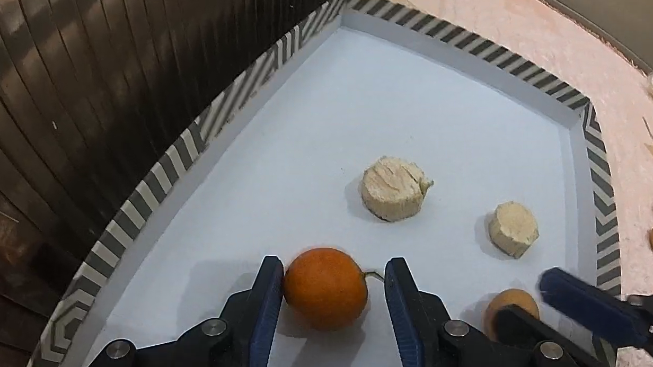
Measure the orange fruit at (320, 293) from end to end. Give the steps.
True size ≈ 2.8 cm
Endpoints: (299, 315), (354, 260)
Apparent size = √((354 - 299)² + (315 - 260)²) = 78 px
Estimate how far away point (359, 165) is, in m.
0.18
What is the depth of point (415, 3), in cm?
31.3
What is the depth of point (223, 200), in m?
0.15
